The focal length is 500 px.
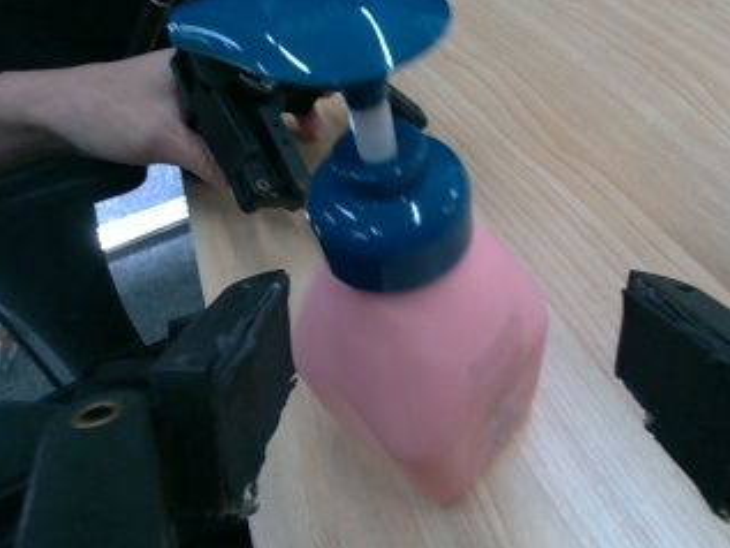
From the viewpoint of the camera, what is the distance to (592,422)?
0.634 ft

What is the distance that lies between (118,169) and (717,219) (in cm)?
34.4

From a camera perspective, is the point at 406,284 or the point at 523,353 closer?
the point at 406,284

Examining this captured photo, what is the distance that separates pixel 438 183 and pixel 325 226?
0.026 meters

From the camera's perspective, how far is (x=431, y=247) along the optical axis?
0.107 m

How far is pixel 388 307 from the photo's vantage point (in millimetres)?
119

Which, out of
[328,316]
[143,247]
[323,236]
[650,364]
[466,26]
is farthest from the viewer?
[143,247]

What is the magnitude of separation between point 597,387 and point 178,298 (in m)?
1.086

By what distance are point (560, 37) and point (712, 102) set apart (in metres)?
0.123

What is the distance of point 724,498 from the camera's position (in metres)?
0.069

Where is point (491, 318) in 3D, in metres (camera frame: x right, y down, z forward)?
(0.032, 0.011, 0.125)

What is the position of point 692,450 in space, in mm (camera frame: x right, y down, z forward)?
(52, 28, 75)

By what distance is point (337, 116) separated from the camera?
351mm

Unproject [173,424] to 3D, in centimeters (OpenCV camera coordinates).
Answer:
(-2.5, 2.0, 6.9)

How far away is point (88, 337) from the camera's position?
0.444 meters

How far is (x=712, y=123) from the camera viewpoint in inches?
10.98

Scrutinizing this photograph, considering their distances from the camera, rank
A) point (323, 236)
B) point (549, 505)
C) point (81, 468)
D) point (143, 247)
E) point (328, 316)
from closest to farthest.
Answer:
point (81, 468) → point (323, 236) → point (328, 316) → point (549, 505) → point (143, 247)

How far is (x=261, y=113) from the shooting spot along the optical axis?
24.6cm

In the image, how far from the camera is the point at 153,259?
1.249 m

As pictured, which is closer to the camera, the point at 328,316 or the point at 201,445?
the point at 201,445

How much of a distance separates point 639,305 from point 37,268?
15.89 inches

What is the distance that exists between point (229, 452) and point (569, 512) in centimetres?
15.4

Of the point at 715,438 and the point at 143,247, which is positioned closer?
the point at 715,438
